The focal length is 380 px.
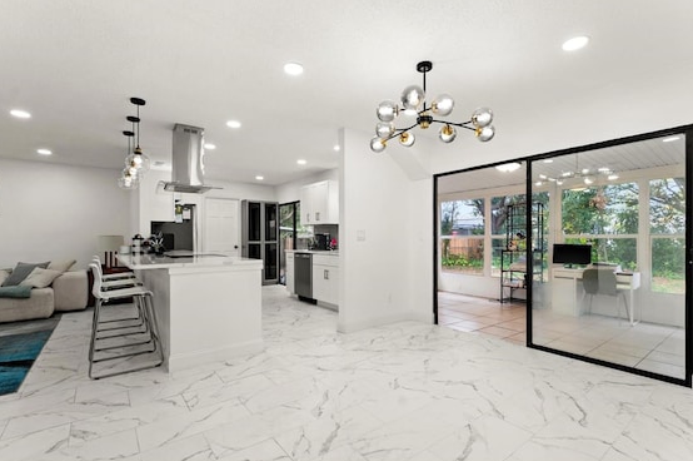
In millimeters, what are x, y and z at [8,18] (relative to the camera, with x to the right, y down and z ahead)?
(-2049, -1283, 2331)

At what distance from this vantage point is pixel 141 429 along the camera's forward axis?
2316 millimetres

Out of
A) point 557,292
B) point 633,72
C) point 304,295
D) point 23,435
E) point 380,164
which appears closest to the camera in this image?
point 23,435

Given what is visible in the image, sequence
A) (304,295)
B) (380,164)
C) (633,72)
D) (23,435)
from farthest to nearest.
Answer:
1. (304,295)
2. (380,164)
3. (633,72)
4. (23,435)

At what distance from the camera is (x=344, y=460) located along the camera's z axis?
2001 mm

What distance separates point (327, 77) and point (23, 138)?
4445mm

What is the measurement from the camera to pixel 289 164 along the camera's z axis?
6.64 meters

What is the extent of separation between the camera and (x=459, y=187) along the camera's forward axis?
7845mm

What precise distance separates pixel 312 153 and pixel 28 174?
482 cm

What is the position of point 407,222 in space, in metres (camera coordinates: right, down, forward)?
(0.84, -0.11, 5.19)

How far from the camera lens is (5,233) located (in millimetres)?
6198

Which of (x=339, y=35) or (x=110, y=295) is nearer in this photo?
(x=339, y=35)

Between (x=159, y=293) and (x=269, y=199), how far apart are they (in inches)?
208

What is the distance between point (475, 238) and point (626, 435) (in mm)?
5976

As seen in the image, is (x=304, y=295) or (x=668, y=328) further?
(x=304, y=295)

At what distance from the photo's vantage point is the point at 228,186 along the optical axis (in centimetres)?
837

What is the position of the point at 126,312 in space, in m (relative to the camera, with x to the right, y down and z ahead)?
(-3.24, 1.22, 5.59)

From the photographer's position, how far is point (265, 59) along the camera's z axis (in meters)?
2.84

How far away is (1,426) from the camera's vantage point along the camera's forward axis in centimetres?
236

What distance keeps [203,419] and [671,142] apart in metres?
4.12

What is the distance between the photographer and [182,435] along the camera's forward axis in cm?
224

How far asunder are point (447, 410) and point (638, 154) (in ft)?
9.01

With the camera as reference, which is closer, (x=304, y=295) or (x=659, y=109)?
(x=659, y=109)
